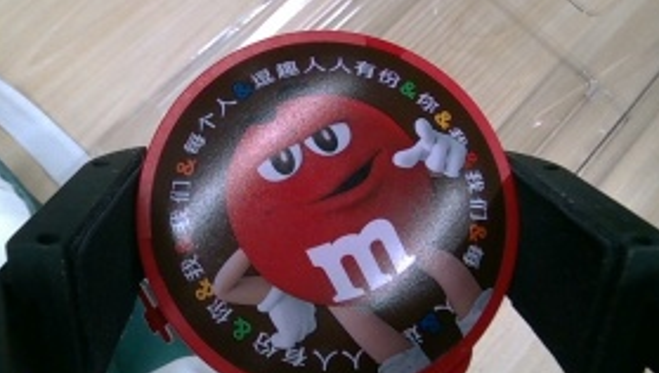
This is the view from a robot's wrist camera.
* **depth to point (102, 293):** 3.0 inches.
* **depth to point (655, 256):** 2.9 inches.
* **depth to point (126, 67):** 11.8 inches.
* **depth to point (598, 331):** 3.1 inches.
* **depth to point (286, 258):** 3.4 inches.
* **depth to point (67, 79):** 11.5 inches.
